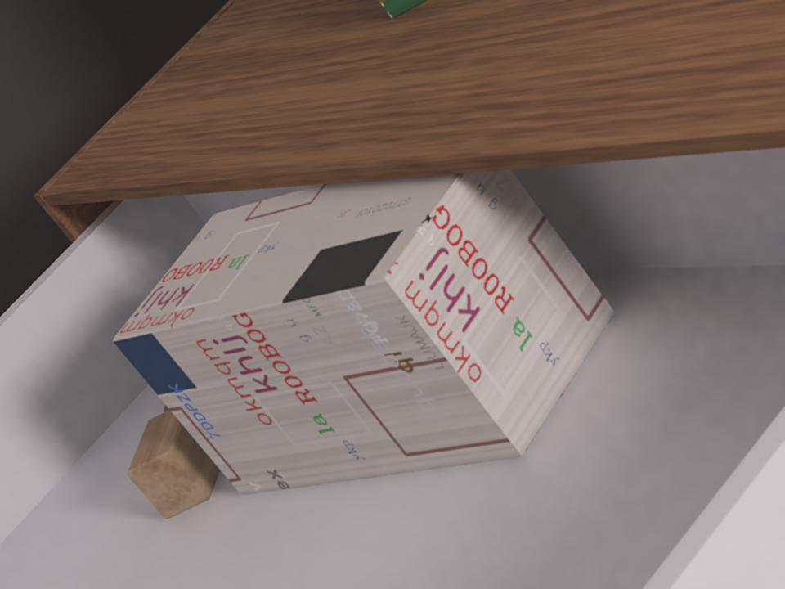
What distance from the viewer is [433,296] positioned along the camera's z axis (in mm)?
719

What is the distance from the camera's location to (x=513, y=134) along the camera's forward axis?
2.335 feet

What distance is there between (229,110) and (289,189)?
0.122 ft

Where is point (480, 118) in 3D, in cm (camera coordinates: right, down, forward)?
(2.6, -5.1, 73.7)

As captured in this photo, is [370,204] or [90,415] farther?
[90,415]

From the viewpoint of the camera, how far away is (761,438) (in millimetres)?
547

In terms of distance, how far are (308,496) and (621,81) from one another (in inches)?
7.29

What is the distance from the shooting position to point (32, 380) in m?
0.932

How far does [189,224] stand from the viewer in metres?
0.969

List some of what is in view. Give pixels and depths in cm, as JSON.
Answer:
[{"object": "box", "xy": [368, 330], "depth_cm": 72.9}]

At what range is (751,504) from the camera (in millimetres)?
535

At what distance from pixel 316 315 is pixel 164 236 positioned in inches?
9.33

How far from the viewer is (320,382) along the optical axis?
76.0cm

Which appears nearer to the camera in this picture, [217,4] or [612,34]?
[612,34]

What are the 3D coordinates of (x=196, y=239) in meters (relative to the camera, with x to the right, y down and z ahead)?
(-0.064, -0.018, 0.829)

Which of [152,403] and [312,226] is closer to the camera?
[312,226]

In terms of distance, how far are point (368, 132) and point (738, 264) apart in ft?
0.407

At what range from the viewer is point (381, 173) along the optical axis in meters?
0.759
